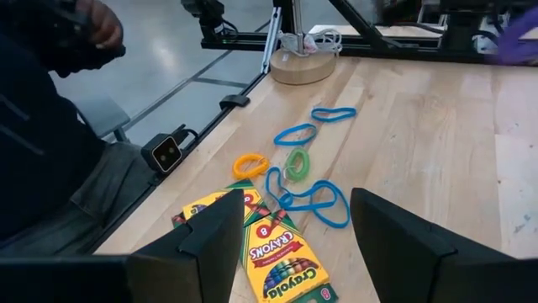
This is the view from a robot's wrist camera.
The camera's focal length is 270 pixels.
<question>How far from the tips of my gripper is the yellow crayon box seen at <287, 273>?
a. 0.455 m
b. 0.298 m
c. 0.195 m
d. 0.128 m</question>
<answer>c</answer>
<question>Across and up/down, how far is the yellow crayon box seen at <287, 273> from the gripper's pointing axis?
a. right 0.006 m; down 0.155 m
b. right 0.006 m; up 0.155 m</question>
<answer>a</answer>
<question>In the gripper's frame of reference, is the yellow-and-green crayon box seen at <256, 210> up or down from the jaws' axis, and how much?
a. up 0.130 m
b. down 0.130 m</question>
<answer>b</answer>
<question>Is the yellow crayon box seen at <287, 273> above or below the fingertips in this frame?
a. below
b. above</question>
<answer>a</answer>
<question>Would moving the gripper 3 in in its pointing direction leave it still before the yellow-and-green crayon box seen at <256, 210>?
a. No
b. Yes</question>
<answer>b</answer>
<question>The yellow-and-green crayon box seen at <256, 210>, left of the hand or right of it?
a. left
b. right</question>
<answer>a</answer>
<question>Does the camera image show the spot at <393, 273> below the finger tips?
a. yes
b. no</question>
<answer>a</answer>
